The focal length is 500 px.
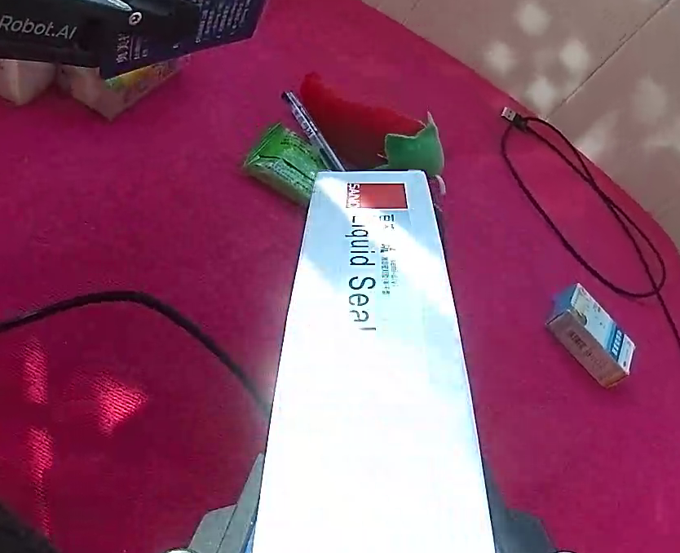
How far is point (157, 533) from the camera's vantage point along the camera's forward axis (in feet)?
0.541

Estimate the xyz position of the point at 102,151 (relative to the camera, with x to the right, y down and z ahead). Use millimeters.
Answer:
(-132, -73, 253)

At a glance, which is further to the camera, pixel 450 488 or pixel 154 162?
pixel 154 162

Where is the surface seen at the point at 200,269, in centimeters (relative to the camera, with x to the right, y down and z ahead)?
(-6.8, -0.5, 24.0)

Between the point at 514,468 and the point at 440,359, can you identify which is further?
the point at 514,468

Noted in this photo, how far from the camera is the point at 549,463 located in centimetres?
26.6

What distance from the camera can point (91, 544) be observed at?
151 mm

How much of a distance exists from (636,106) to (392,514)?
0.576 metres

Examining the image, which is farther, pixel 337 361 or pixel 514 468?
pixel 514 468

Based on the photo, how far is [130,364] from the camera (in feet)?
0.654

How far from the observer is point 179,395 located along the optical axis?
20.1 centimetres

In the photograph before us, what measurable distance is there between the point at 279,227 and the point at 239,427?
11.5 cm

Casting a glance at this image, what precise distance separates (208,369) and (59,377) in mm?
67

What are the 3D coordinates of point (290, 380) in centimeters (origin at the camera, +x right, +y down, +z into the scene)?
(-1.1, 2.3, 10.8)

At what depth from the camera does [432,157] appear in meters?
0.310

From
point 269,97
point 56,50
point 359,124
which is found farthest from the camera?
point 269,97

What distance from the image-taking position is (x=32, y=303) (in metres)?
0.193

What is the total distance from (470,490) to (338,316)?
0.187 ft

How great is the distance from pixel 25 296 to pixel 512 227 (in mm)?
336

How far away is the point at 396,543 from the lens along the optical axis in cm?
7.4

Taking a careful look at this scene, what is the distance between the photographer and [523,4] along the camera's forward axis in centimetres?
45.3

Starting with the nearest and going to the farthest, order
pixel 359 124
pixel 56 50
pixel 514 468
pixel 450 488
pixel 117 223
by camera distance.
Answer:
1. pixel 450 488
2. pixel 56 50
3. pixel 117 223
4. pixel 514 468
5. pixel 359 124

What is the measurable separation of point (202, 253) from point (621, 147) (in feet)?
1.689
